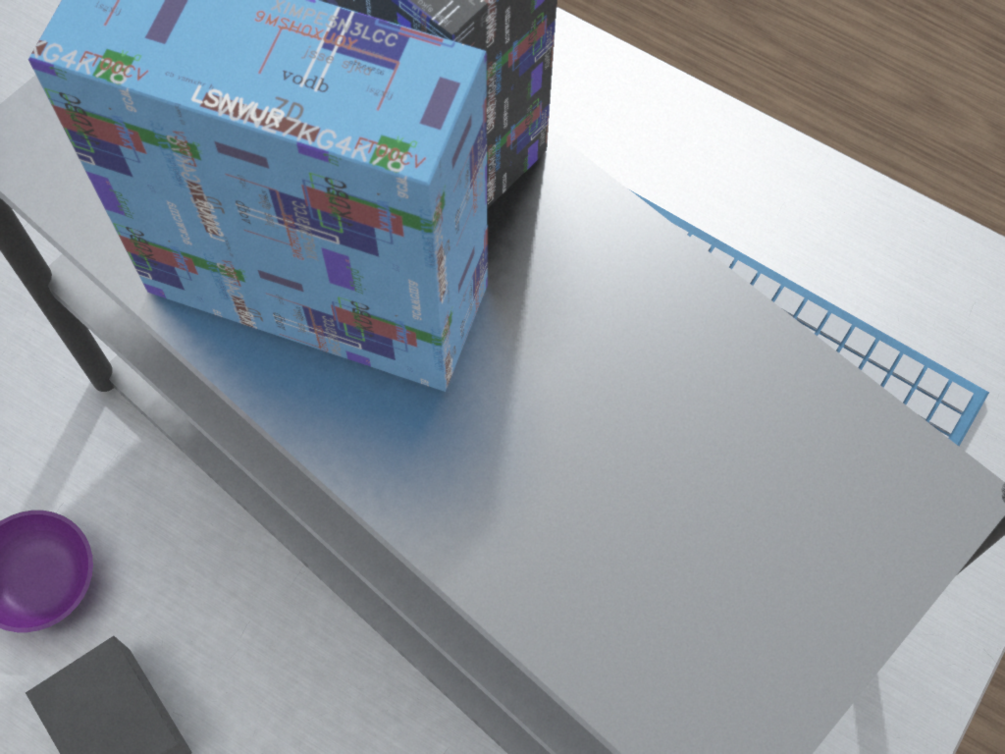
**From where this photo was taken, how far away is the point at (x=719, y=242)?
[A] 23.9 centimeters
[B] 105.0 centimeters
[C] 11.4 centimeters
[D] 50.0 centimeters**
B

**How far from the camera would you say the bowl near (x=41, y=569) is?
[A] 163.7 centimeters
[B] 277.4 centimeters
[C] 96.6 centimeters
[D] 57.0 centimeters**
C

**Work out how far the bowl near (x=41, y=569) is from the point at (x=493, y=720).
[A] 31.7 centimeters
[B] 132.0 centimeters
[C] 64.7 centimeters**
A

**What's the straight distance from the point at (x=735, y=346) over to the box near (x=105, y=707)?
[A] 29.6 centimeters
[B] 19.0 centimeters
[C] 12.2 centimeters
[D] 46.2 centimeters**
D

